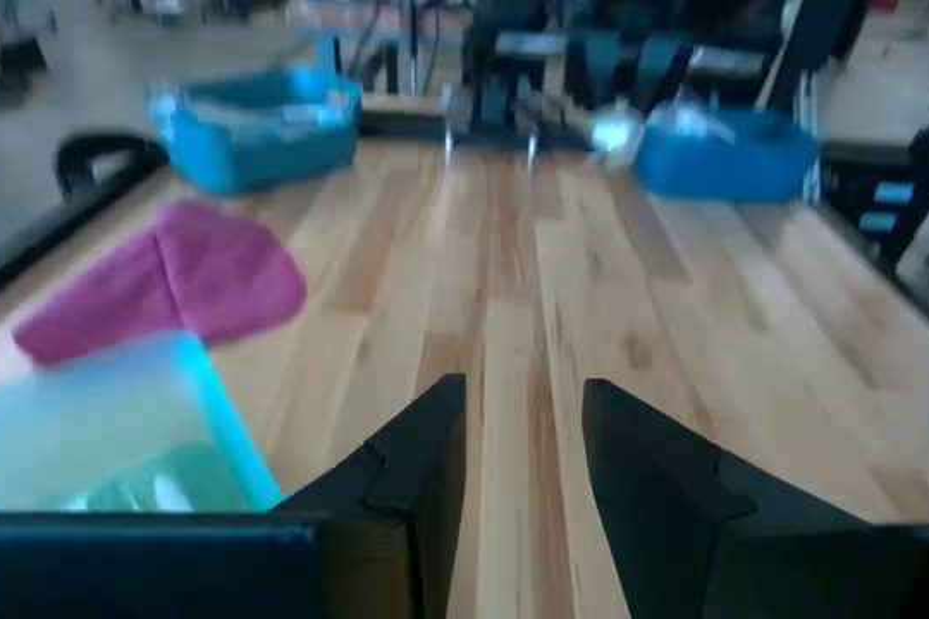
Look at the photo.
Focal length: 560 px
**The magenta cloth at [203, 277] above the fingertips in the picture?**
Yes.

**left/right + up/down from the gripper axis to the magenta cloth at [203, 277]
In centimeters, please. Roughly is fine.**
You'd move 22 cm to the left and 7 cm down.

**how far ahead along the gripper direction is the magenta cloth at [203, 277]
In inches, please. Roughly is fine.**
About 13 in, forward only.

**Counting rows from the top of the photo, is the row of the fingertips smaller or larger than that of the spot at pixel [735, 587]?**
The row number is smaller for the fingertips.

